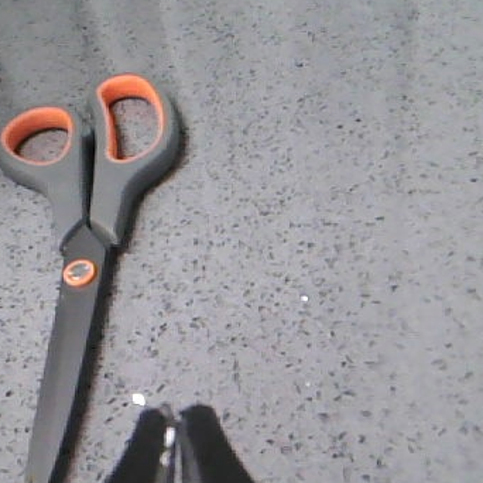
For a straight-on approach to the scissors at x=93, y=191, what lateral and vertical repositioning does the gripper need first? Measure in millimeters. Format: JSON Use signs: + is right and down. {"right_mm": -29, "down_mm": -7}
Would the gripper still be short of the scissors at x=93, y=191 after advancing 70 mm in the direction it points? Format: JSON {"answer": true}
